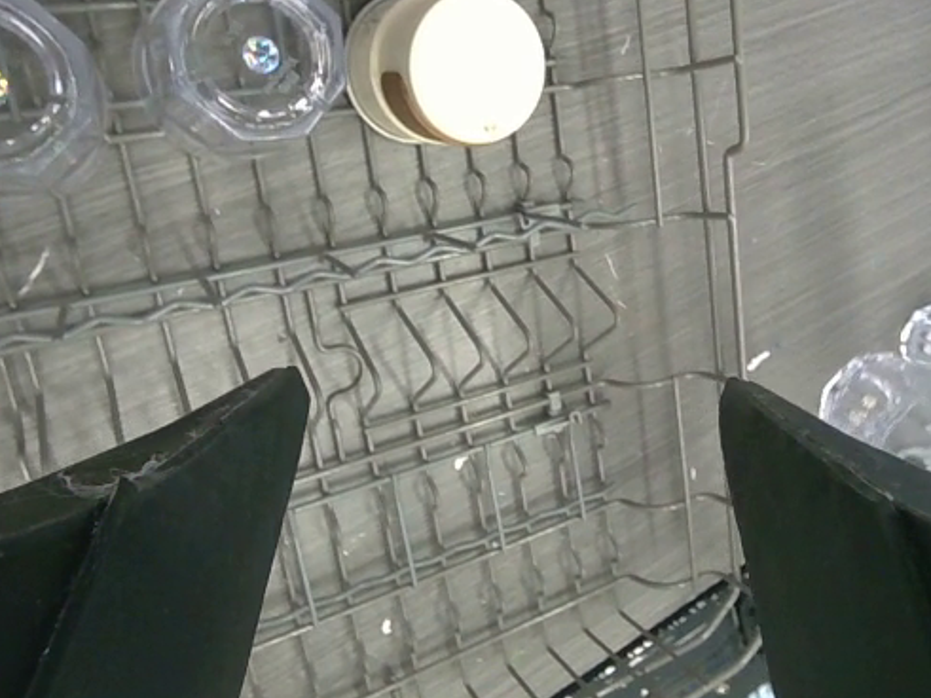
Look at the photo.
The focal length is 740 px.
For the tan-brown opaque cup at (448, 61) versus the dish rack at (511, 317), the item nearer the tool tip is the tan-brown opaque cup.
